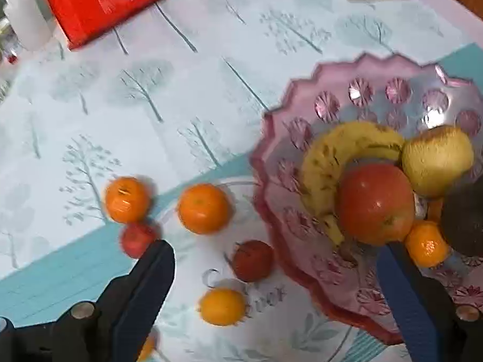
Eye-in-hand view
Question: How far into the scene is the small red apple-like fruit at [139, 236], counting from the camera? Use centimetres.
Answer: 25.8 cm

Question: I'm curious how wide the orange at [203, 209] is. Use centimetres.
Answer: 4.6 cm

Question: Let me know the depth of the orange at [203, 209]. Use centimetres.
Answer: 26.5 cm

